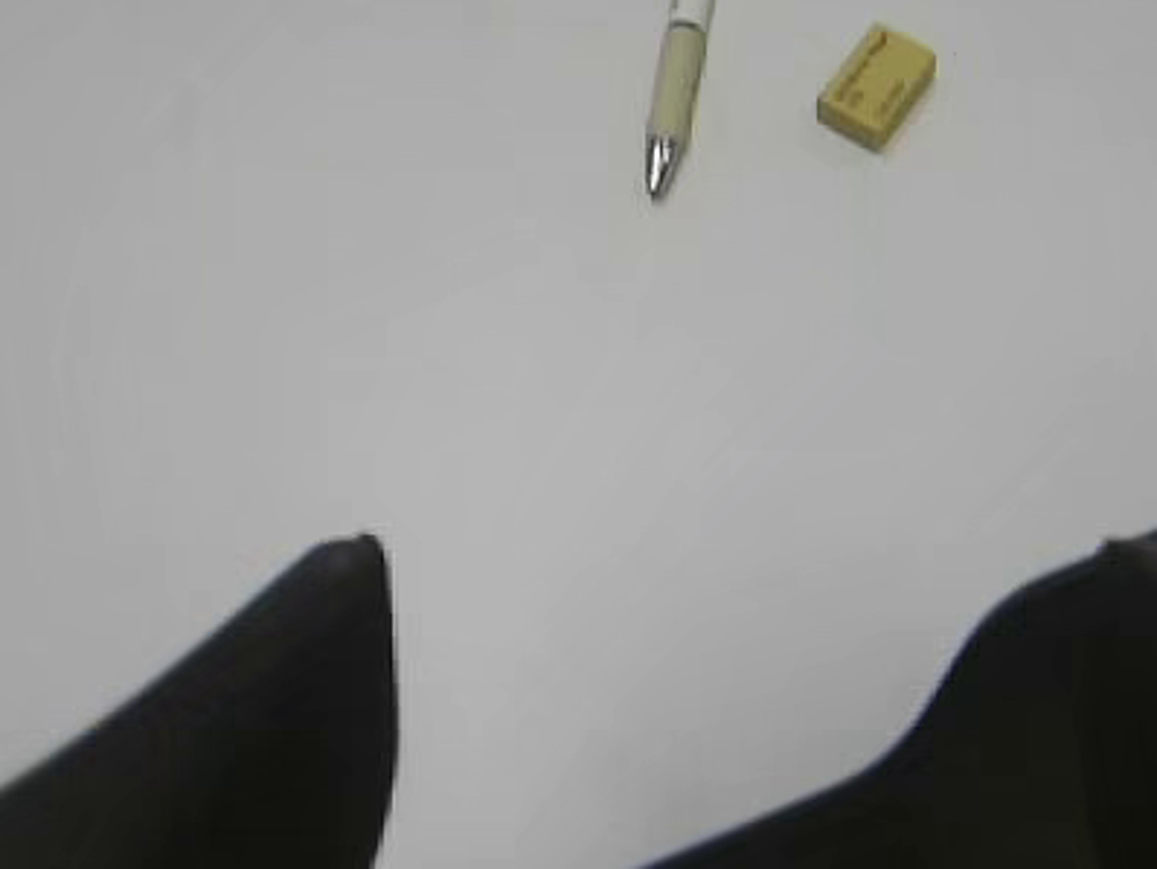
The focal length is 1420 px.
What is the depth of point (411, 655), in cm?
31.9
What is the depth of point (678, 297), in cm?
36.0
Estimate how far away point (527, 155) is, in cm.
38.3
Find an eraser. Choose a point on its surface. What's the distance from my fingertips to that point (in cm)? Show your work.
Where the fingertips would meet: at (734, 648), depth ≈ 12.0 cm
Eraser: at (870, 94), depth ≈ 37.7 cm
Ahead = object depth - fingertip depth = 37.7 - 12.0 = 25.7 cm
Right of the fingertips ≈ 4.1 cm
Down from the fingertips ≈ -7.7 cm
Distance = √(ahead² + right² + down²) = √(25.7² + 4.1² + (-7.7)²) = 27.1 cm
